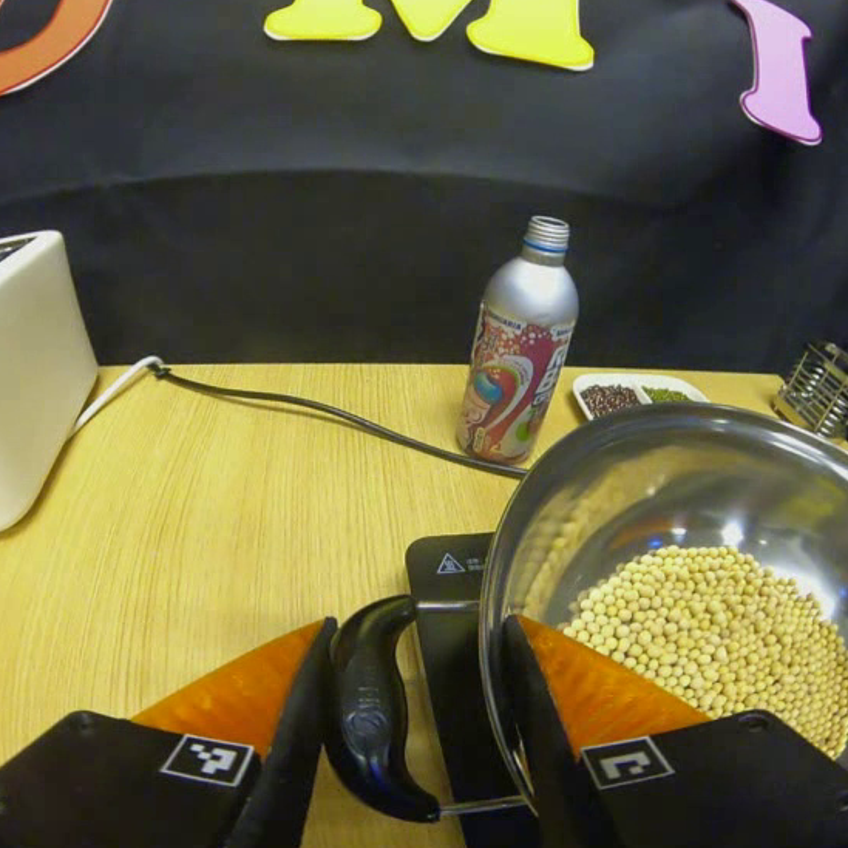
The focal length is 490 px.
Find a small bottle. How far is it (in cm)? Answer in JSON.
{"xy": [525, 325], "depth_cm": 26.8}
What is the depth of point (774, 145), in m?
0.429
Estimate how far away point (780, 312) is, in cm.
57.7
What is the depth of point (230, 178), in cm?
39.3
